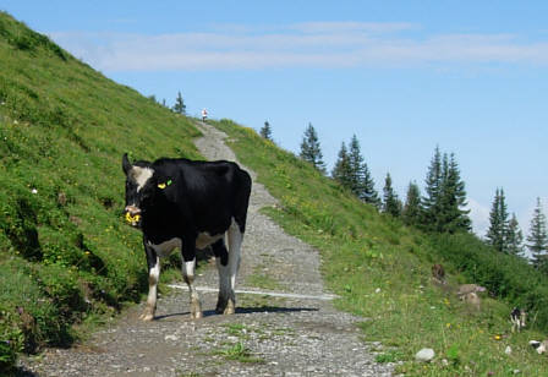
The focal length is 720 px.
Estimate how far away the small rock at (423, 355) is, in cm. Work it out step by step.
Edge pixels: (415, 354), (435, 354)
True span ≈ 27.6 cm
Span in the image = 435 − 415 = 20 px
Depth = focal length × true span ÷ span in the image = 720 × 27.6 ÷ 20 = 993.6 cm
